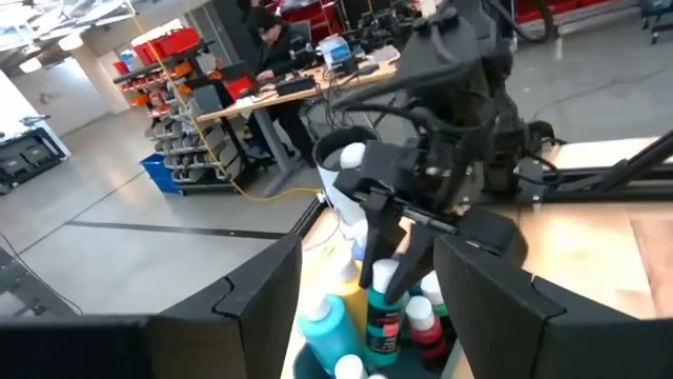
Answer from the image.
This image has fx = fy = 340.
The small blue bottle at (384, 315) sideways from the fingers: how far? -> 33 millimeters to the right
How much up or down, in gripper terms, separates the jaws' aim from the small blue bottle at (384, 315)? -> 168 millimeters down
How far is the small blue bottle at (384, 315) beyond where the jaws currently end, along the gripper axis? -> 172 millimeters
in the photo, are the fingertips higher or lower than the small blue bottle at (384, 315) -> higher
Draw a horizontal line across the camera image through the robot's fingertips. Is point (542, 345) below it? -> yes
